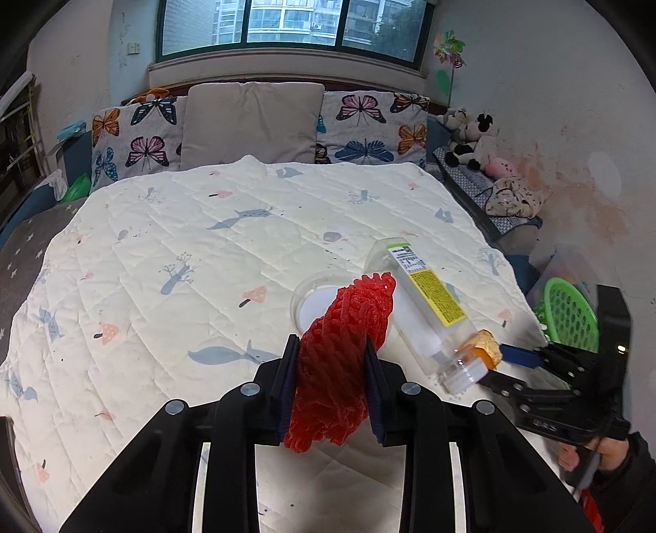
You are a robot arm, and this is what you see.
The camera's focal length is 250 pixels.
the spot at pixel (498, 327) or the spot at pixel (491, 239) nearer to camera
the spot at pixel (498, 327)
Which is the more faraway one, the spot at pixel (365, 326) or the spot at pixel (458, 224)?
the spot at pixel (458, 224)
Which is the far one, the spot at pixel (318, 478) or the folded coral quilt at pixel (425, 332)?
I can't answer that: there isn't a folded coral quilt in the photo.
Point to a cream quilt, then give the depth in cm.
(185, 263), 26.1 centimeters
